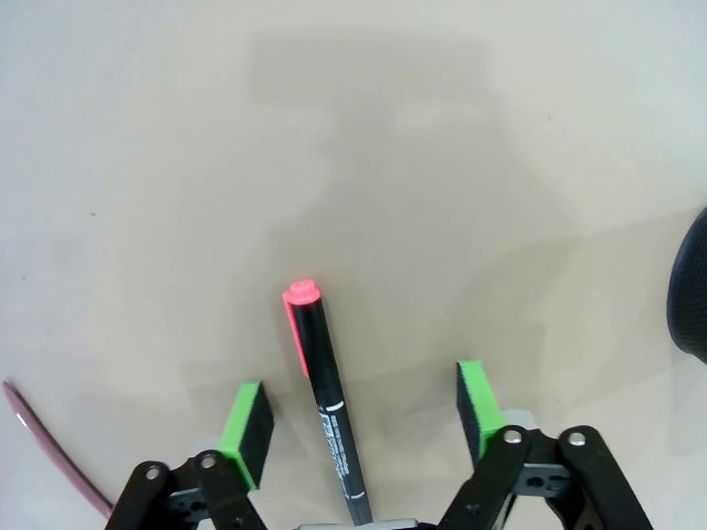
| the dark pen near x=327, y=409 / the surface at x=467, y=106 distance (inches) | 4.6 |
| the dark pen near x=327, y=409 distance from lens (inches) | 5.7 |
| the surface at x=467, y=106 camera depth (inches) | 4.7 |
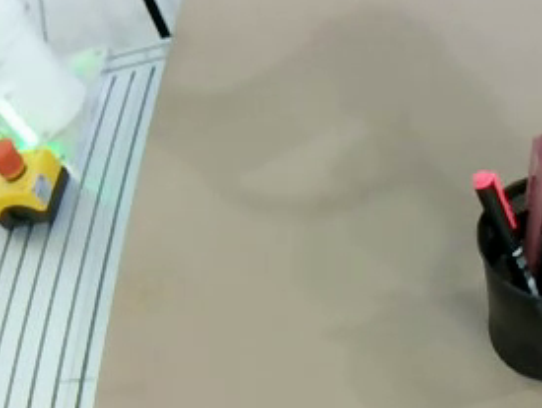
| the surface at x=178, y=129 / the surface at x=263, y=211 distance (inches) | 5.8 |
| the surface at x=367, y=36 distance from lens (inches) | 26.0 |
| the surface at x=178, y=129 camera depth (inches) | 25.9 |
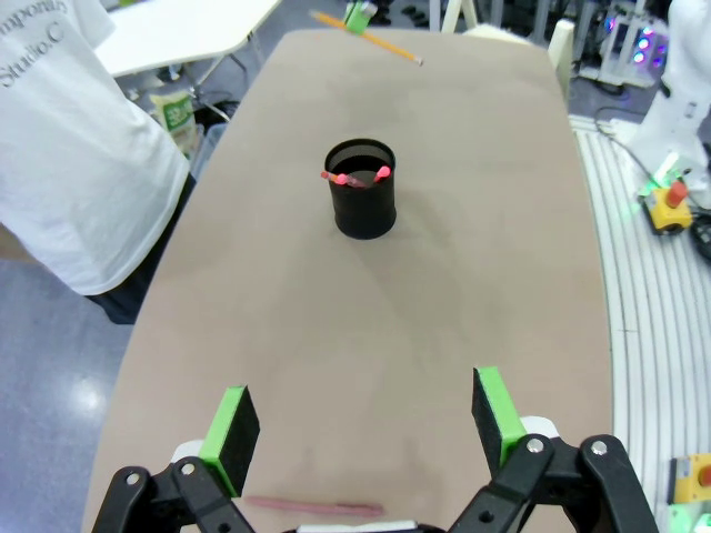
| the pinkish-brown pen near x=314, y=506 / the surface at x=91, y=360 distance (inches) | 61.8 |
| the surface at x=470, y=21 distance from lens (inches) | 46.4 |
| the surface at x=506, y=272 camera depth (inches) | 18.9 |
